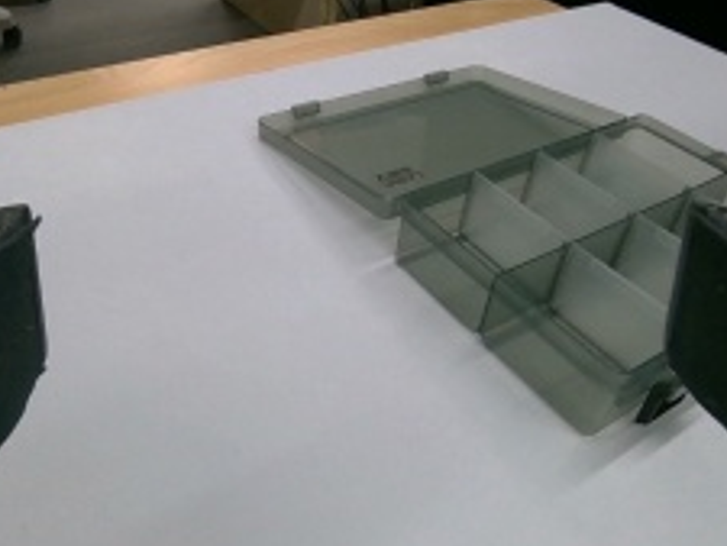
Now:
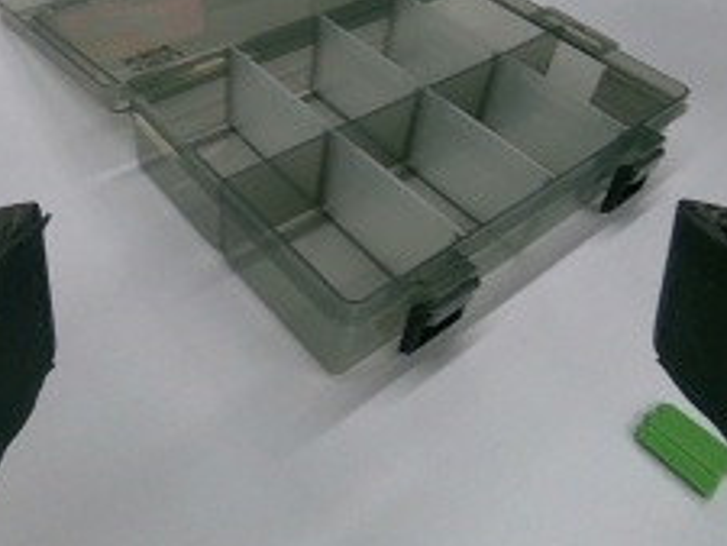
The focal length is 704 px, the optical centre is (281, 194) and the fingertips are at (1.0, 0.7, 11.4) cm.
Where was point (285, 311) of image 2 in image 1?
[540, 381]
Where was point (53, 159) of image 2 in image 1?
[326, 253]
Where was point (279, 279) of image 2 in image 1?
[542, 350]
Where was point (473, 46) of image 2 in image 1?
[666, 181]
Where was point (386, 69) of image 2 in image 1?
[598, 196]
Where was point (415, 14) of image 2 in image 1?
[607, 152]
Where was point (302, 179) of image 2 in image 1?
[535, 282]
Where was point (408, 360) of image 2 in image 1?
[644, 429]
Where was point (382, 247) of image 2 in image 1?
[610, 341]
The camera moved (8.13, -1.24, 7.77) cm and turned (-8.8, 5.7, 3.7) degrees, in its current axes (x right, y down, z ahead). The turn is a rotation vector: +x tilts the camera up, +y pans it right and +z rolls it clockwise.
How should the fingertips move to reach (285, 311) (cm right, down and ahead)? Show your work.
Match in image 1: (540, 381)
Lens distortion: small
With the camera's turn undone = (540, 381) rotated by (8.8, -5.7, -3.7) degrees = (465, 251)
Shift in x = 465 - 285 = 180 px
Pixels from centre = 465 - 281 = 184 px
Depth = (focal length * move right - pixels from centre * move ahead) / shift = (704 * 8.13 - 184 * 7.77) / 180 = (5723.52 - 1429.68) / 180 = 4293.84 / 180 = 23.9 cm
Right of the camera = (x - centre x) * depth / focal length = (285 - 281) * 23.9 / 704 = 0.1 cm
Down from the camera = (y - centre y) * depth / focal length = (311 - 194) * 23.9 / 704 = 4.0 cm
Offset = (right, down, depth) - fingertips = (0.1, 4.0, 23.9) - (1.0, 0.7, 11.4) = (-0.9, 3.3, 12.5) cm
Between the fingers? no
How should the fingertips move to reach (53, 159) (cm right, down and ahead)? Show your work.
Match in image 1: (326, 253)
Lens distortion: small
With the camera's turn undone = (326, 253) rotated by (8.8, -5.7, -3.7) degrees = (256, 144)
Shift in x = 256 - 53 = 203 px
Pixels from centre = 256 - 281 = -25 px
Depth = (focal length * move right - pixels from centre * move ahead) / shift = (704 * 8.13 - (-25) * 7.77) / 203 = (5723.52 - (-194.25)) / 203 = 5917.77 / 203 = 29.2 cm
Right of the camera = (x - centre x) * depth / focal length = (53 - 281) * 29.2 / 704 = -9.5 cm
Down from the camera = (y - centre y) * depth / focal length = (159 - 194) * 29.2 / 704 = -1.5 cm
Offset = (right, down, depth) - fingertips = (-9.5, -1.5, 29.2) - (1.0, 0.7, 11.4) = (-10.5, -2.2, 17.8) cm
Between the fingers? no
